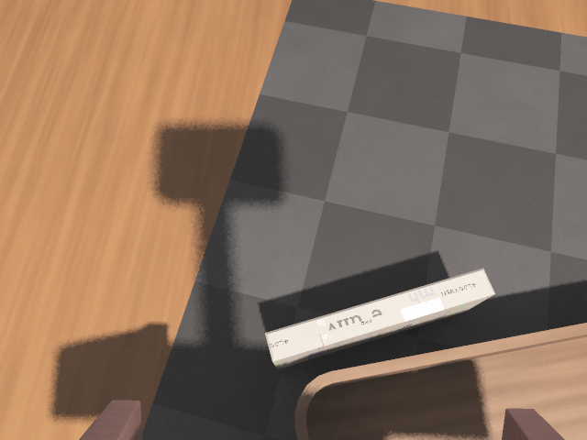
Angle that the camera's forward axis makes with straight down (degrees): 22
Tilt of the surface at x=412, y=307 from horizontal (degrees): 0
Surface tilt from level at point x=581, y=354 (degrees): 0
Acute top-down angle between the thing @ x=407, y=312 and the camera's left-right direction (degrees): 16
